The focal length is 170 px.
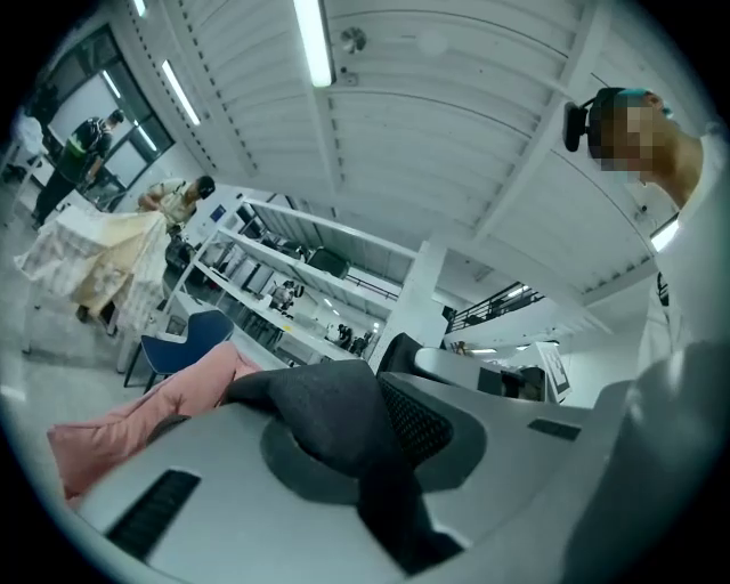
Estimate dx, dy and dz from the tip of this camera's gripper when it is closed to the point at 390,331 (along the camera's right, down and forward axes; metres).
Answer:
(0.137, 0.199, 0.911)

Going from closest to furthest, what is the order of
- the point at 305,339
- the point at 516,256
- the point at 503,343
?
1. the point at 305,339
2. the point at 516,256
3. the point at 503,343

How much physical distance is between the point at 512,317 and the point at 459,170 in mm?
3689

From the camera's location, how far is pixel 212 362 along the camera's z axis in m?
0.484

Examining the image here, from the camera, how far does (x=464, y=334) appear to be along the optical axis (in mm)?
5331

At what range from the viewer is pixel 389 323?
103.9cm

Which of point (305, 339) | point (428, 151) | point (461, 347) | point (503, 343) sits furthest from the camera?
point (461, 347)

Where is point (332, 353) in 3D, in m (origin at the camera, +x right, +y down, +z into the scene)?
(-0.206, 0.383, 0.995)

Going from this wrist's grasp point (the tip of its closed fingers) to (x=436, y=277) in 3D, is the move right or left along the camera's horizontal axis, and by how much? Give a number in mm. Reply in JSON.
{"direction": "right", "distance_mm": 690}

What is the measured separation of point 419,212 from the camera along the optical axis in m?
2.086

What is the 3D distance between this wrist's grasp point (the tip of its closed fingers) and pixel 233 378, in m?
0.730

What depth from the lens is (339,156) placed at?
72.03 inches

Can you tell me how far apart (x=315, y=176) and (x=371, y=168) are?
0.997 meters

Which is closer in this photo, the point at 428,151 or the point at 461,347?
the point at 428,151

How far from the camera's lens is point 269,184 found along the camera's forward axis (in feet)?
8.352

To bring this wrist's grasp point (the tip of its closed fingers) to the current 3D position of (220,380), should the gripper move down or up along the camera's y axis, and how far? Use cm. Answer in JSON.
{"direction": "down", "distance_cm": 28.1}

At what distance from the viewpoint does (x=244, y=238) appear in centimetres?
135.6

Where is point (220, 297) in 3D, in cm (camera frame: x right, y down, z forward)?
(-178.9, 9.0, 174.5)

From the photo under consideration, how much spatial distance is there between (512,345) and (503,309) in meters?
1.183

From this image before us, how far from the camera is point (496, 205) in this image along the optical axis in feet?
4.403

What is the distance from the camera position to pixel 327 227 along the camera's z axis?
1365 mm

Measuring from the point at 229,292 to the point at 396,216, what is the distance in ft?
6.596

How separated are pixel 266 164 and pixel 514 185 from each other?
3.555 metres

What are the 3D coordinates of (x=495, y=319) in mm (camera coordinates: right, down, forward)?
(3336, 782, 3827)

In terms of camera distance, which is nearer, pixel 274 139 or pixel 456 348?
pixel 274 139

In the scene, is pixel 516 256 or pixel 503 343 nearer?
pixel 516 256

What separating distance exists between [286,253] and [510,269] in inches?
100.44
